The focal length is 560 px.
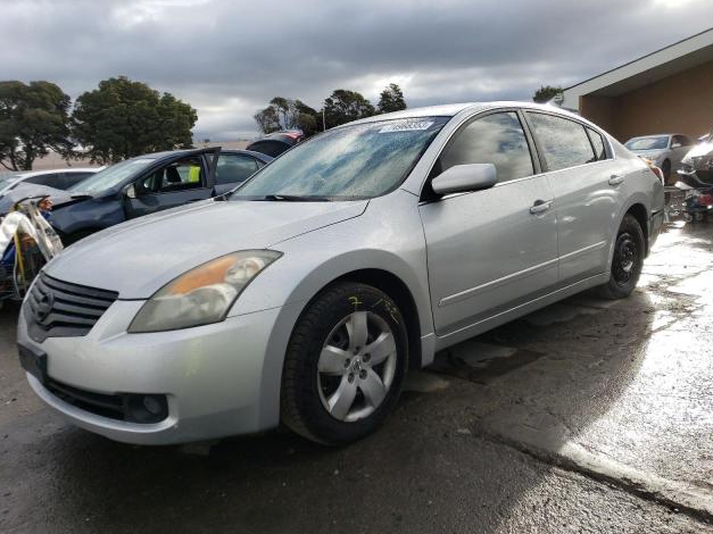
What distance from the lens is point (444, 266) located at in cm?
287

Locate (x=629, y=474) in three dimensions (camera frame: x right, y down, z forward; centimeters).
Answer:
(109, 83, 224)

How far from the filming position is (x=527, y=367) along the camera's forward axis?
340 centimetres

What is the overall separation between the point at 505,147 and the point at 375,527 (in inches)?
94.9

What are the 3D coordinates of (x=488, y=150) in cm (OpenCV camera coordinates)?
(80, -70, 338)

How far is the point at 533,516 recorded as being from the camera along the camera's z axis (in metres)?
2.03

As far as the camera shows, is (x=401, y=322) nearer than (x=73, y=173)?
Yes

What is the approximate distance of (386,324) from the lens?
2622 millimetres

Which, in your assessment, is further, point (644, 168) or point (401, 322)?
point (644, 168)

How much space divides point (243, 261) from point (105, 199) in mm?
4399

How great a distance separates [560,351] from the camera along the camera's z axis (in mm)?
3619

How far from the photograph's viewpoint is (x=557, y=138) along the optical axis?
3916mm

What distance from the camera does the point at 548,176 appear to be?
361 cm

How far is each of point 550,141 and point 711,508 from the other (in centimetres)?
250

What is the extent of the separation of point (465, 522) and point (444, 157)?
1864 millimetres

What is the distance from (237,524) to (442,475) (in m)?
0.84

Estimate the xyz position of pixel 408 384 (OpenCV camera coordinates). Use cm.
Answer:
(31, 69, 328)

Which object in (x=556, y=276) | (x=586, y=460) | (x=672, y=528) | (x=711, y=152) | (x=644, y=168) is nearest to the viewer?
(x=672, y=528)

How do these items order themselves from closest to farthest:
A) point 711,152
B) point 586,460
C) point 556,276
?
point 586,460, point 556,276, point 711,152

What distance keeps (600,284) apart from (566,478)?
2.45 metres

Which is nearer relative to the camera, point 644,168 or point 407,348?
point 407,348

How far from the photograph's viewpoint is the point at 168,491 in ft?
7.69

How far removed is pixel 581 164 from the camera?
157 inches
